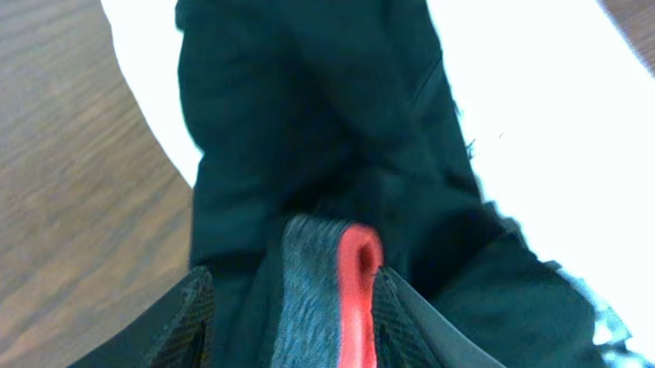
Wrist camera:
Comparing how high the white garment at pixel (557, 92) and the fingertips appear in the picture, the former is higher.
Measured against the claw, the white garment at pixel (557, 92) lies right.
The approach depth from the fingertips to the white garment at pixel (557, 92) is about 0.16 metres.
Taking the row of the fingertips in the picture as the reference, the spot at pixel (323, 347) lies below it.
